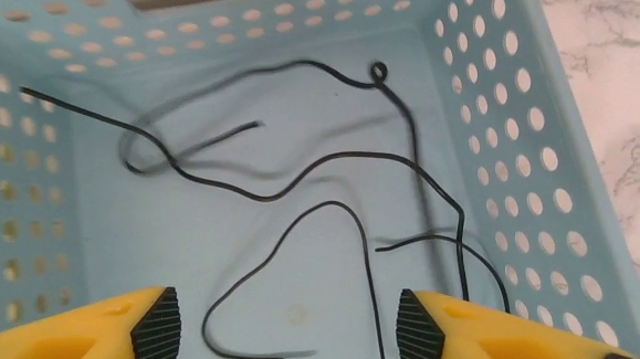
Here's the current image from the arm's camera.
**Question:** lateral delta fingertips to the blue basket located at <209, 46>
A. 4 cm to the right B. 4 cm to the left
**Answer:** B.

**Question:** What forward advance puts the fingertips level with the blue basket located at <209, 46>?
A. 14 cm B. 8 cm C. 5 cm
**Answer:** A.

